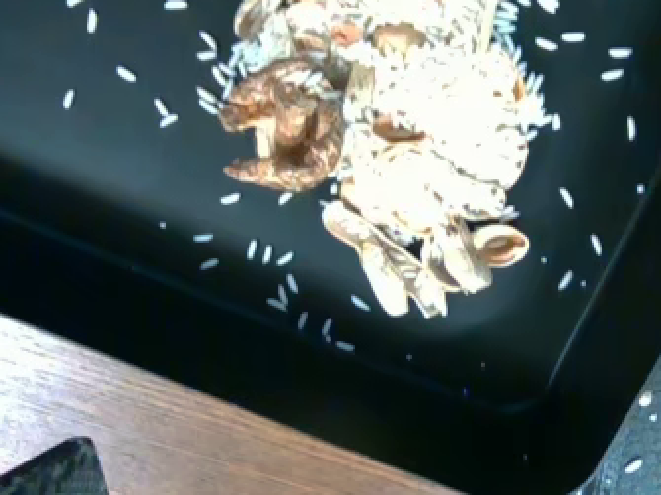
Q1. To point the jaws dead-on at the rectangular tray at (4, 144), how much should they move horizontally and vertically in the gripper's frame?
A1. 5.3 inches left and 0.4 inches up

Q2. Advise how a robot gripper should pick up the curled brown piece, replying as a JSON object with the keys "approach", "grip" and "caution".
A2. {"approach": "from above", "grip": "light pinch across its raised edges", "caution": "it may be brittle, and the loose pieces beside it could shift"}

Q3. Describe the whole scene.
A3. A black tray with raised sides holds a heap of pale, shell-like pieces and a curled brown piece, with small white grains scattered around them. Part of a brown wood-grain surface shows at the lower left, and a few more grains lie outside the tray at the lower right. The heap is brightly lit and partly washed out.

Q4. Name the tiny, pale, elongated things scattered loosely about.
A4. Grains that look like uncooked rice

